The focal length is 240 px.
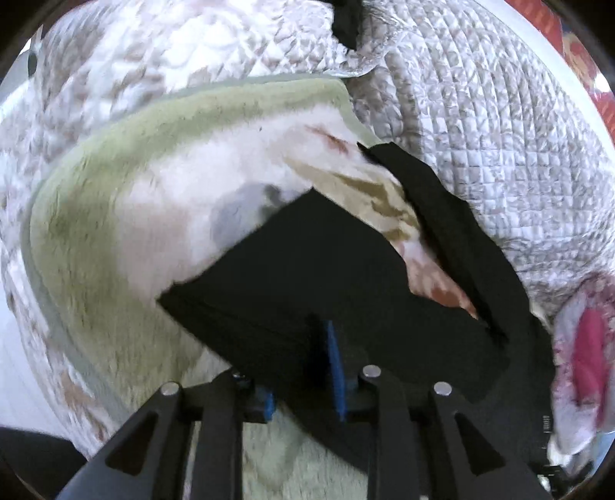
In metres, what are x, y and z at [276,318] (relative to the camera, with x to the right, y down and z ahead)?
(-0.014, 0.028, 0.121)

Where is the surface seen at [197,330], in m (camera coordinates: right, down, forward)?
(-0.052, 0.032, 0.104)

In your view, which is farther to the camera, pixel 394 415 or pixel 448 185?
pixel 448 185

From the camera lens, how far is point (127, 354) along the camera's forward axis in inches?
3.34

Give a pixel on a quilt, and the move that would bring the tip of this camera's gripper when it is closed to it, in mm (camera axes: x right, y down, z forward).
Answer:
[481,123], offset (344, -308, 169)

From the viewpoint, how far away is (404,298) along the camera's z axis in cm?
18.5

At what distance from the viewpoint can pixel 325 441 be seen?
0.105m

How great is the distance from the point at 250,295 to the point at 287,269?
30mm

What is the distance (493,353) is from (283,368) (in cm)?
26.4

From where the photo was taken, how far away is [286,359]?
0.103 m

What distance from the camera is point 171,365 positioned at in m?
0.094

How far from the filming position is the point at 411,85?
0.986 feet

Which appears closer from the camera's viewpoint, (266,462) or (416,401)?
(416,401)

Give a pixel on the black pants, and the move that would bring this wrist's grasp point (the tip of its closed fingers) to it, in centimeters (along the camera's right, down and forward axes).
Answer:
(308,277), offset (0.3, -2.7, 1.3)

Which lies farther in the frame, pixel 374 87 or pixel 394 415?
pixel 374 87

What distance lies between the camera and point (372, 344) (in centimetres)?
15.3

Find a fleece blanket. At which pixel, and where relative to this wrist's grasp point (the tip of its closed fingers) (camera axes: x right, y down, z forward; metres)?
(135, 200), offset (-0.096, -0.071, -0.025)

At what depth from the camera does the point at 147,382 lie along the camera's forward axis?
0.084 m

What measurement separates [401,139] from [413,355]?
39.4 cm

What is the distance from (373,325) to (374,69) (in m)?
0.427
